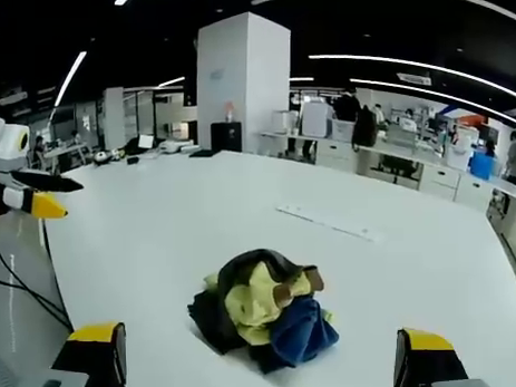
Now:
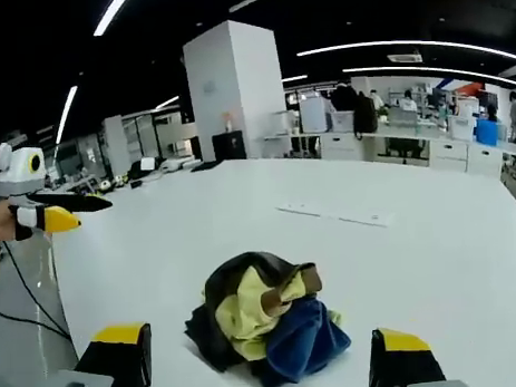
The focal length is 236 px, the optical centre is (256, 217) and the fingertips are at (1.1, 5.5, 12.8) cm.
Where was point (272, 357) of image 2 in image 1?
[276, 344]
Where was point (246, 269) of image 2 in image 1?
[257, 264]
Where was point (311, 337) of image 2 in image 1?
[308, 330]
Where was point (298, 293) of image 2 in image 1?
[303, 291]
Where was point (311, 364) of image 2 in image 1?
[306, 353]
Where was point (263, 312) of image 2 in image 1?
[274, 304]
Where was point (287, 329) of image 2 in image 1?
[289, 321]
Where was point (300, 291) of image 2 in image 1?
[305, 289]
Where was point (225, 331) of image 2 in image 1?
[233, 317]
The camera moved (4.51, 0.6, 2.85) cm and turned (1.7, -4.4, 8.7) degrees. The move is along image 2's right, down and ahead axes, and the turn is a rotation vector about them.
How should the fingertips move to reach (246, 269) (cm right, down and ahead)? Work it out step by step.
In image 1: (257, 264)
Lens distortion: small
With the camera's turn undone = (257, 264) rotated by (-1.7, 4.4, -8.7) degrees = (283, 269)
Shift in x = 283 - 246 = 37 px
Pixels from centre = 283 - 256 = 27 px
Depth = (focal length · move right - pixels from centre · move ahead) / shift = (236 · 4.51 - 27 · 2.85) / 37 = (1064.36 - 76.95) / 37 = 987.41 / 37 = 26.7 cm
Right of the camera = (x - centre x) · depth / focal length = (246 - 256) · 26.7 / 236 = -1.1 cm
Down from the camera = (y - centre y) · depth / focal length = (269 - 217) · 26.7 / 236 = 5.9 cm
Offset = (right, down, depth) - fingertips = (-1.1, 5.9, 26.7) - (1.1, 5.5, 12.8) = (-2.2, 0.4, 13.9) cm
Between the fingers? no
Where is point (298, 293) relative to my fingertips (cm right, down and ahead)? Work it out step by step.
In image 1: (303, 291)
Lens distortion: small
With the camera's turn undone = (303, 291) rotated by (-1.7, 4.4, -8.7) degrees = (334, 291)
Shift in x = 334 - 298 = 36 px
Pixels from centre = 334 - 256 = 78 px
Depth = (focal length · move right - pixels from centre · move ahead) / shift = (236 · 4.51 - 78 · 2.85) / 36 = (1064.36 - 222.3) / 36 = 842.06 / 36 = 23.4 cm
Right of the camera ≈ 4.3 cm
Down from the camera ≈ 7.9 cm
Offset = (right, down, depth) - fingertips = (4.3, 7.9, 23.4) - (1.1, 5.5, 12.8) = (3.2, 2.4, 10.6) cm
Between the fingers? no
